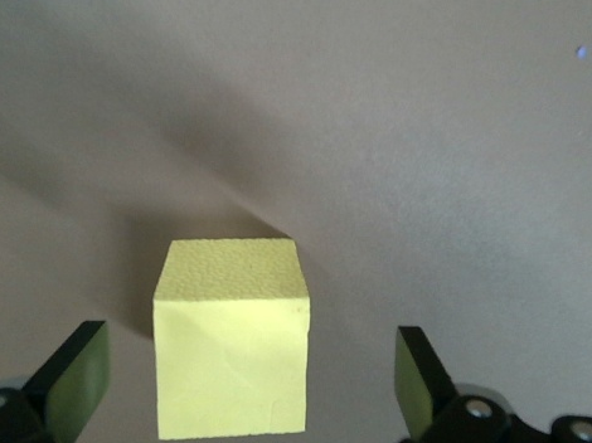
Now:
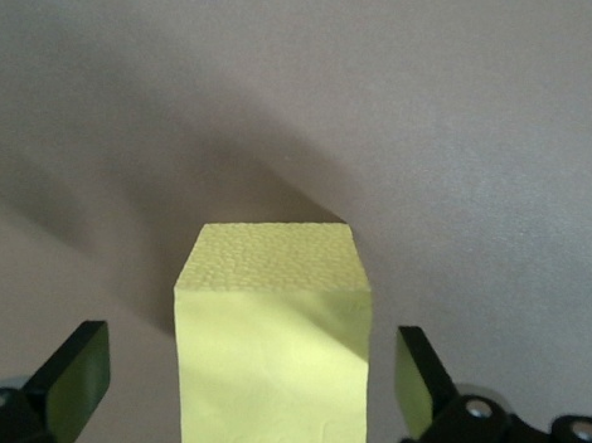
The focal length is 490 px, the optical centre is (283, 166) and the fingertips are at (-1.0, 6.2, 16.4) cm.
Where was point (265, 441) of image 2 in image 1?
[225, 418]
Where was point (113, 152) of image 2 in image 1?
[93, 169]
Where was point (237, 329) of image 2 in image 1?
[204, 330]
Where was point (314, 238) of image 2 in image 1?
[265, 253]
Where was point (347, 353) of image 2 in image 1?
[291, 346]
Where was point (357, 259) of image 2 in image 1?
[299, 272]
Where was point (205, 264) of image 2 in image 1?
[177, 278]
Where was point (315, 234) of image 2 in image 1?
[266, 249]
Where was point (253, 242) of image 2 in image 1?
[215, 257]
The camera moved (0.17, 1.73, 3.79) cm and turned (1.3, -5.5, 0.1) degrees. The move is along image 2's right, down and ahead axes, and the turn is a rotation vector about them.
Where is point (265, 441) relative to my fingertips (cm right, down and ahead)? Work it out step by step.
Same point in image 1: (225, 418)
Lens distortion: small
Without the rotation = (225, 418) rotated by (-1.3, 5.5, -0.1) degrees = (272, 431)
Parallax in y = 431 − 441 = -10 px
Pixels from centre = 431 − 166 = 265 px
Depth = (focal length × move down − pixels from centre × move ahead) ÷ parallax = (490 × 1.73 − 265 × 3.79) ÷ (-10) = (847.7 − 1004.35) ÷ (-10) = -156.65 ÷ (-10) = 15.7 cm
Right of the camera = (x − centre x) × depth ÷ focal length = (265 − 283) × 15.7 ÷ 490 = -0.6 cm
Down from the camera = (y − centre y) × depth ÷ focal length = (441 − 166) × 15.7 ÷ 490 = 8.8 cm
Offset = (right, down, depth) − fingertips = (-0.6, 8.8, 15.7) − (-1.0, 6.2, 16.4) = (0.4, 2.6, -0.7) cm
Between the fingers? no
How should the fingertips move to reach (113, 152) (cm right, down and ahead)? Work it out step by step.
Same point in image 1: (93, 169)
Lens distortion: small
Without the rotation = (93, 169) rotated by (-1.3, 5.5, -0.1) degrees = (145, 180)
Parallax in x = 145 − 113 = 32 px
Pixels from centre = 145 − 283 = -138 px
Depth = (focal length × move right − pixels from centre × move ahead) ÷ parallax = (490 × 0.17 − (-138) × 3.79) ÷ 32 = (83.3 − (-523.02)) ÷ 32 = 606.32 ÷ 32 = 18.9 cm
Right of the camera = (x − centre x) × depth ÷ focal length = (113 − 283) × 18.9 ÷ 490 = -6.6 cm
Down from the camera = (y − centre y) × depth ÷ focal length = (152 − 166) × 18.9 ÷ 490 = -0.5 cm
Offset = (right, down, depth) − fingertips = (-6.6, -0.5, 18.9) − (-1.0, 6.2, 16.4) = (-5.6, -6.7, 2.5) cm
Between the fingers? no
